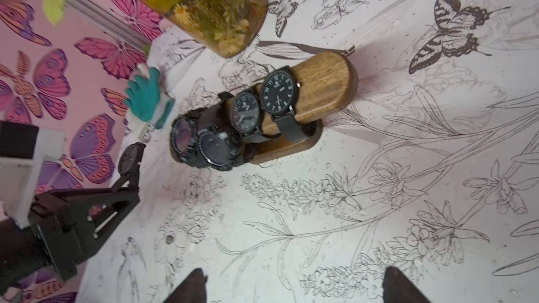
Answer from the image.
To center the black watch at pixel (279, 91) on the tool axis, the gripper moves 1.5 cm left and 3.3 cm up.
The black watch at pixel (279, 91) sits 16.1 cm from the gripper's fingertips.
